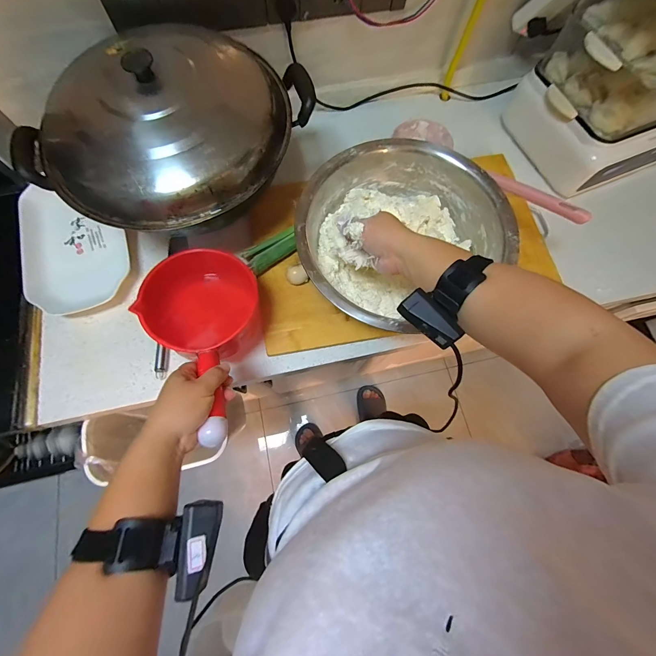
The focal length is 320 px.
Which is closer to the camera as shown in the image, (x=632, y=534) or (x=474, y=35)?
(x=632, y=534)

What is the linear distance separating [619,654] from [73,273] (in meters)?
0.777

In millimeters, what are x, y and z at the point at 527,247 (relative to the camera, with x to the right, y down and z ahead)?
(388, -160, 634)

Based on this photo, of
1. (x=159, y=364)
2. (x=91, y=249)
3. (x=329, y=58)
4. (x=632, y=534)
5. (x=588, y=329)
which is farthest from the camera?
(x=329, y=58)

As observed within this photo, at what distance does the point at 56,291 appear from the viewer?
0.554m

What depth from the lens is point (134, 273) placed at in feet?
1.951

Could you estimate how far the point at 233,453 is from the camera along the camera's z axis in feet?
4.014

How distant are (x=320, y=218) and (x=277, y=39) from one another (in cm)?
35.4

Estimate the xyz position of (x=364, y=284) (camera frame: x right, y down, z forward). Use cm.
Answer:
(6.4, -8.2, 57.7)

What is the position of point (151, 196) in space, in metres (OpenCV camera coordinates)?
(-0.237, -0.177, 0.406)

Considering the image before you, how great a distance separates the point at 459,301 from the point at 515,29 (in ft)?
2.389

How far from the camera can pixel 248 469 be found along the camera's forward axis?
1.229 meters

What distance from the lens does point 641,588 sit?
0.512 feet

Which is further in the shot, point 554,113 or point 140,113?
point 554,113

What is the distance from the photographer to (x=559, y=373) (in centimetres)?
30.3

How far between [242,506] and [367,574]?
112.3cm

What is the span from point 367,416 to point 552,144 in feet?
3.444

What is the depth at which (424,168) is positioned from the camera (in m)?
0.575

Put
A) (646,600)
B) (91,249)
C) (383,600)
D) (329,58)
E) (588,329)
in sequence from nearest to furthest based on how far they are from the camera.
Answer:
(646,600) < (383,600) < (588,329) < (91,249) < (329,58)

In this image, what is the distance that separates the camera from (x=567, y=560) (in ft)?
0.583

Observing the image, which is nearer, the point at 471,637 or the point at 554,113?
the point at 471,637

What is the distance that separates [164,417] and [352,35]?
0.828 meters

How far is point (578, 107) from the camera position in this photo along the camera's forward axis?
1.953ft
